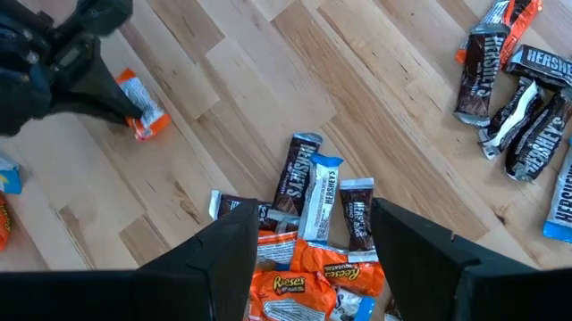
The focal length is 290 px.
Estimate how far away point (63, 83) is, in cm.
23.6
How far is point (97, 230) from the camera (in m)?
0.312
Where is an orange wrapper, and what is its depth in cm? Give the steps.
Location: (360, 276)
Opposite edges: (294, 252), (382, 282)
Size in the image = √((382 − 294)² + (282 − 252)²) = 93 px
True size ≈ 8.4 cm
Distance = focal length × true size ÷ size in the image = 290 × 8.4 ÷ 93 = 26.2 cm
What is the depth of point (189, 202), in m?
0.300
